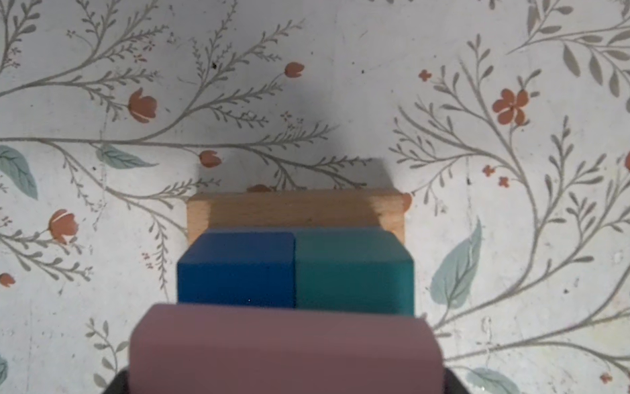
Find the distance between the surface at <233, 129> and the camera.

about 166 millimeters

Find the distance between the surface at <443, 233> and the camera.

about 175 millimeters

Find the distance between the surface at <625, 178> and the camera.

about 173 millimeters

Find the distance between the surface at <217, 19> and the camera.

about 159 millimeters

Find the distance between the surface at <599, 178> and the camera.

about 173 millimeters

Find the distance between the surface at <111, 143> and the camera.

about 165 millimeters

